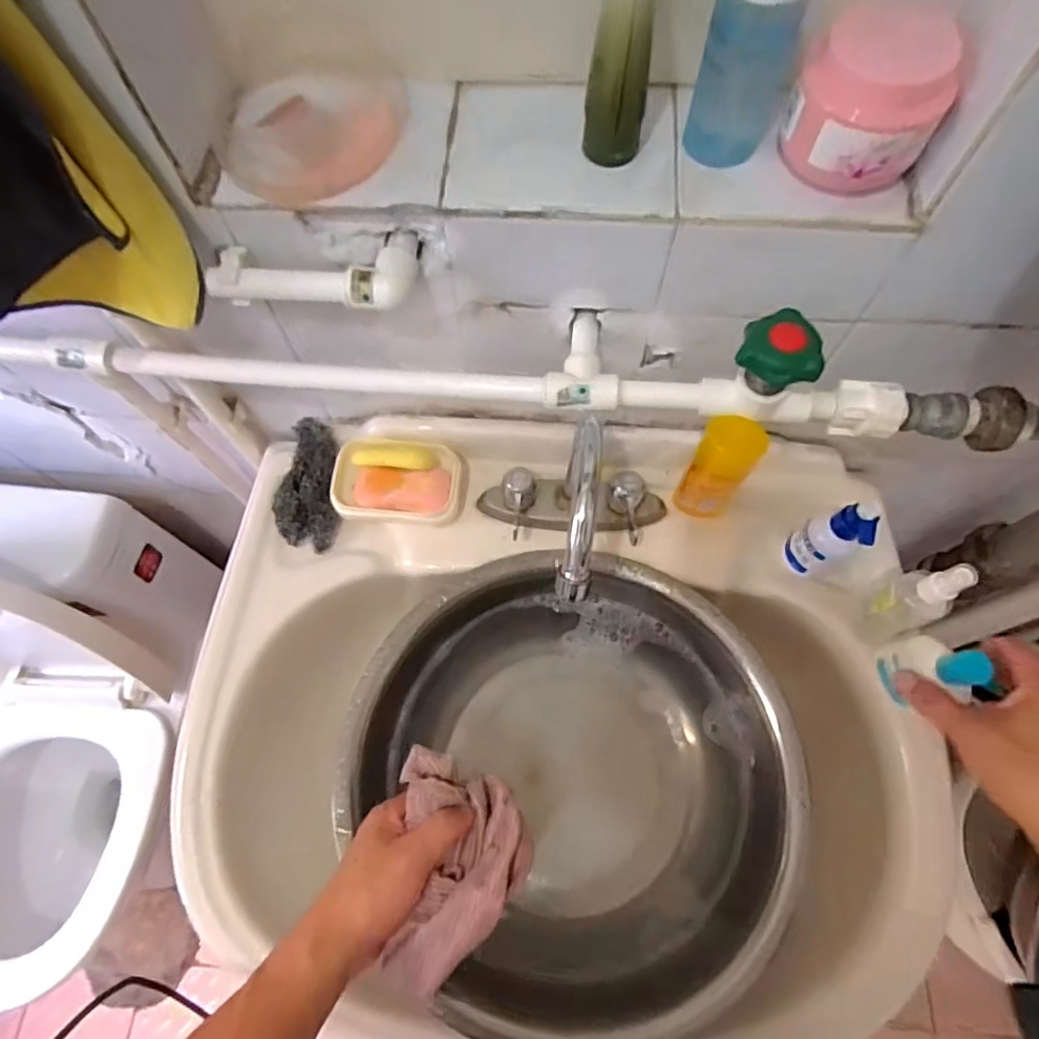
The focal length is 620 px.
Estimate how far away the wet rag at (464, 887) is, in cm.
42.0
